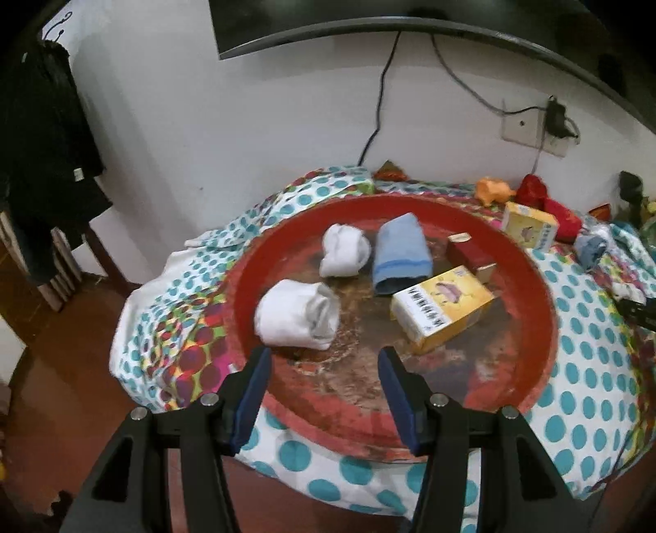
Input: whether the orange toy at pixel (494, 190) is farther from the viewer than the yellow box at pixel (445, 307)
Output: Yes
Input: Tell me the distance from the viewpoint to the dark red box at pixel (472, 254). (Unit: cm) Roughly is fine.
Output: 24 cm
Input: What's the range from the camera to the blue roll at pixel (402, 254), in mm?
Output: 237 mm
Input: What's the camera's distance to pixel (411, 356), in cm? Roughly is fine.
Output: 20 cm
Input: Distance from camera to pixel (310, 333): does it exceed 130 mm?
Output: Yes
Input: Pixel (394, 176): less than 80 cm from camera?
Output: Yes
